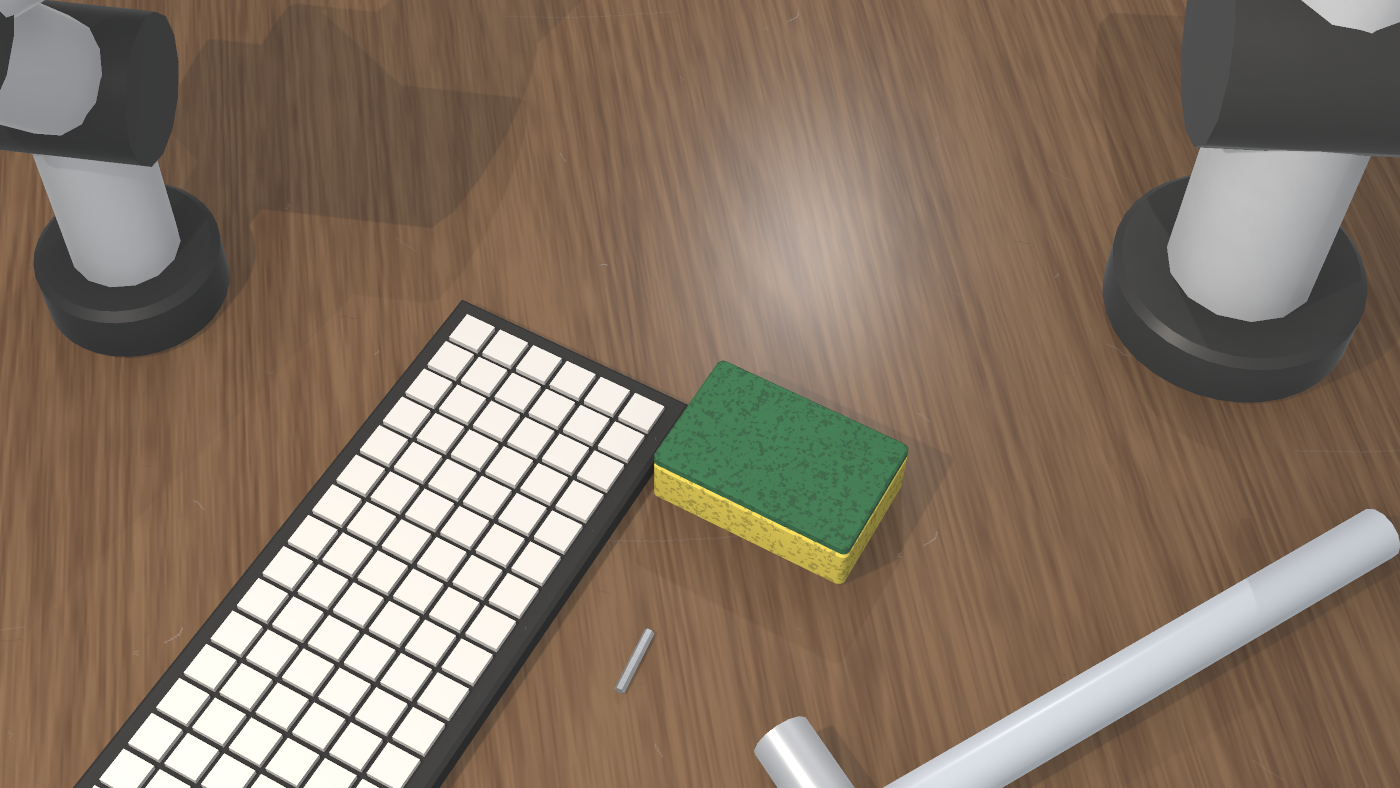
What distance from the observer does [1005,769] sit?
0.83 metres

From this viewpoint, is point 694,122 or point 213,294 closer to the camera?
point 213,294

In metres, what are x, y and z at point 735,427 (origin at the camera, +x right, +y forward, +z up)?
(0.016, 0.918, -0.015)

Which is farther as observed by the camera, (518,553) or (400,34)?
(400,34)

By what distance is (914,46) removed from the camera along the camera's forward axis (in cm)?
111.0

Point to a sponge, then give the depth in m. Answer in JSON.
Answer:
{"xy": [780, 471], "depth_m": 0.904}

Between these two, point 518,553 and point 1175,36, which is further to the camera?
point 1175,36

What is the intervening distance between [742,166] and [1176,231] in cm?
23.1

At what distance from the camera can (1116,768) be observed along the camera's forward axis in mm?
860

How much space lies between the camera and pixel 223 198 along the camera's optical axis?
40.74 inches

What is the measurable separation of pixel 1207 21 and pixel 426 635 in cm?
43.2

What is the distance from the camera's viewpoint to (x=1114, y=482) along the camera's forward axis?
945 millimetres

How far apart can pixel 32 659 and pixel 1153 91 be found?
0.65 metres

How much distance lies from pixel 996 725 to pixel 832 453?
146 mm

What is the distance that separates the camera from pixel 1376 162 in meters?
1.07

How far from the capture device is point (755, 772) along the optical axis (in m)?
0.85

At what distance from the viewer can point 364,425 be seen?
36.90 inches

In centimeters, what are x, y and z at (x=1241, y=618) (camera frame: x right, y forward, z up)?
(23.9, 87.6, -9.9)
